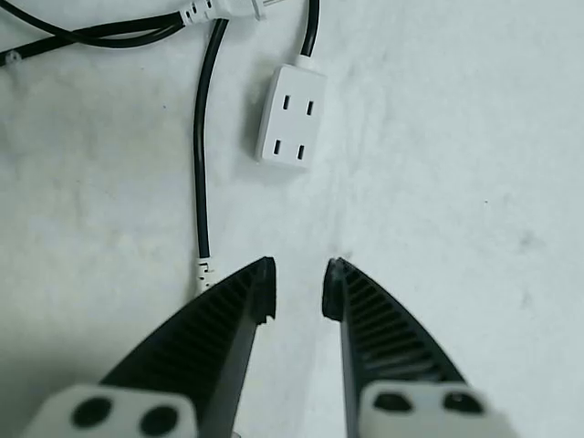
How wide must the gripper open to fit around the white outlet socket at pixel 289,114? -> 3 centimetres.
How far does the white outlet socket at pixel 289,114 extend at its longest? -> 5 centimetres.
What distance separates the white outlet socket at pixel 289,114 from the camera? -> 20 centimetres.
